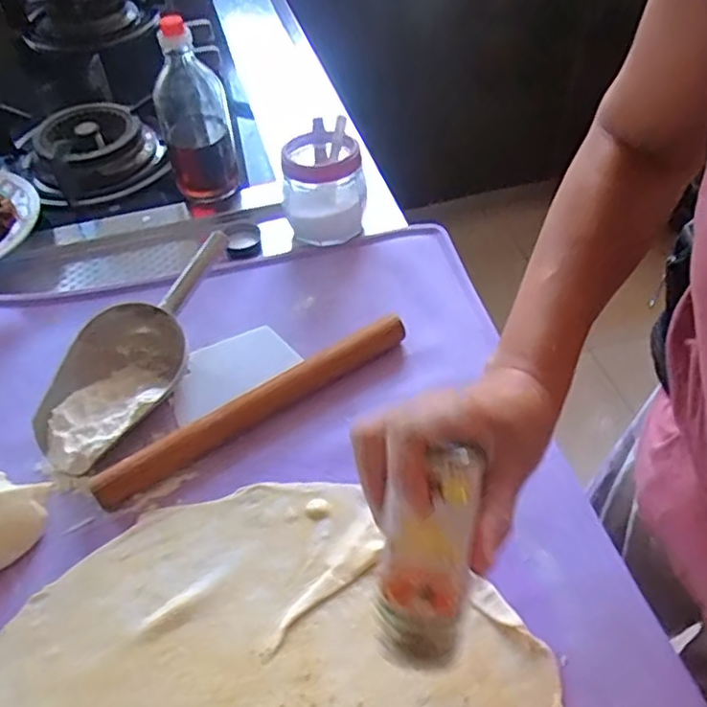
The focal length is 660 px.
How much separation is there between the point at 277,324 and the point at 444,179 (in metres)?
1.60

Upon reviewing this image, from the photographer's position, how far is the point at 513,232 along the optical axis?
191.2cm

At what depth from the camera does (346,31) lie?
1467 millimetres

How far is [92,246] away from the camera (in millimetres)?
695

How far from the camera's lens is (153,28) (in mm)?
1037

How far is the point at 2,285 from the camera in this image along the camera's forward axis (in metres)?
0.64

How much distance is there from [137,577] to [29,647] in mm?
76

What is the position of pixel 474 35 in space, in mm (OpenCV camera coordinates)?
(349, -915, 1895)

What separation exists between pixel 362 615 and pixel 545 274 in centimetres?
25.0

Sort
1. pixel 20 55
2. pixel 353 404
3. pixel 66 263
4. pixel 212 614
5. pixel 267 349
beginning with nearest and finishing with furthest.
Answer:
pixel 212 614 < pixel 353 404 < pixel 267 349 < pixel 66 263 < pixel 20 55

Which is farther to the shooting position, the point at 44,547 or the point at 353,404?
the point at 353,404

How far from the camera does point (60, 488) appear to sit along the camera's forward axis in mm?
500

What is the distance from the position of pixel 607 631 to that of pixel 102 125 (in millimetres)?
743

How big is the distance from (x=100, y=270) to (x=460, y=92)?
1.56 m

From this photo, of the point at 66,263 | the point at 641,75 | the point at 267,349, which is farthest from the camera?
the point at 66,263

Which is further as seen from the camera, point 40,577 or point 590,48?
point 590,48

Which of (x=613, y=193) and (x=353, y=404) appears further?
(x=353, y=404)

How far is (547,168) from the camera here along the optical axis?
7.404ft

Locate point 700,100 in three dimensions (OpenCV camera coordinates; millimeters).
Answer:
(198, -144, 375)

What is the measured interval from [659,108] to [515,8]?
1.77 meters

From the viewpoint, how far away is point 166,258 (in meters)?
0.69

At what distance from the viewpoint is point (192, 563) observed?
464 millimetres

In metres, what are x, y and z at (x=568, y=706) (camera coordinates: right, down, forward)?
(0.129, 0.211, 0.394)
